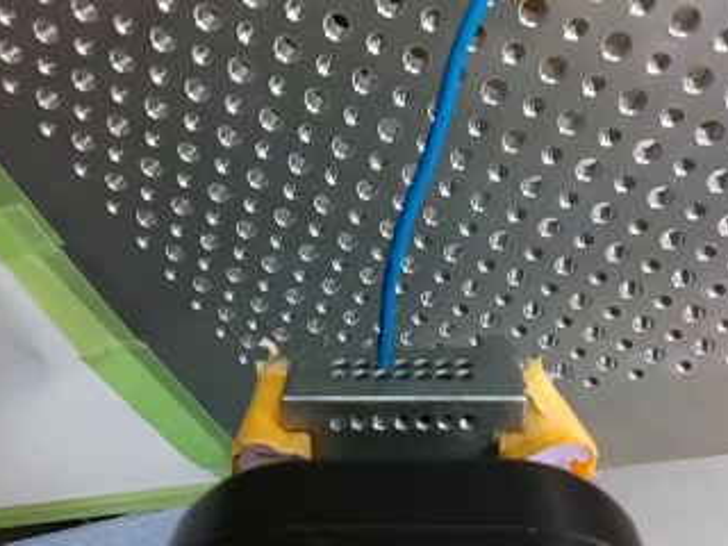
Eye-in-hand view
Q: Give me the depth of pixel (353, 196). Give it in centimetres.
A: 27.5 centimetres
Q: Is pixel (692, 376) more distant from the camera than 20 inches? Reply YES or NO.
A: NO
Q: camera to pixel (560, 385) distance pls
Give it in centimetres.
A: 32.3 centimetres
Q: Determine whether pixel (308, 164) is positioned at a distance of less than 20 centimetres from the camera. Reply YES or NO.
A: NO
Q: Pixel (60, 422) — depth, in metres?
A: 0.440 metres
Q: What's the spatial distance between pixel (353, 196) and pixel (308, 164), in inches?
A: 0.9 inches
